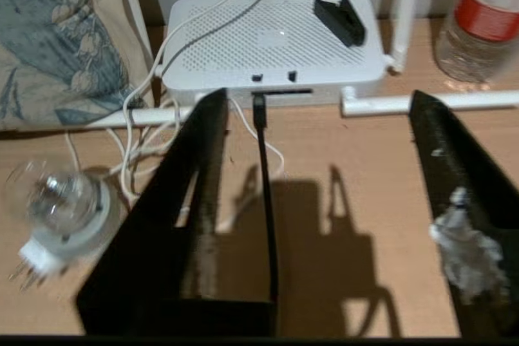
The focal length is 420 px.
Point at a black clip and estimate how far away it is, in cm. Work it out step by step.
Position in the image: (337, 15)
Endpoints: (328, 27), (355, 12)
Apparent span = sqrt((355 - 328)^2 + (27 - 12)^2) = 31 px
Physical span ≈ 2.9 cm
Distance = focal length * physical span / apparent span = 420 * 2.9 / 31 = 39.3 cm
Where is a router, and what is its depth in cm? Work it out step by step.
Position in the image: (259, 46)
Endpoints: (165, 54), (381, 45)
Apparent span = sqrt((381 - 165)^2 + (54 - 45)^2) = 216 px
Physical span ≈ 19.6 cm
Distance = focal length * physical span / apparent span = 420 * 19.6 / 216 = 38.1 cm
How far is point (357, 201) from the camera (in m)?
0.331
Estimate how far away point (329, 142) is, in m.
0.361
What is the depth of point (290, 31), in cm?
38.7
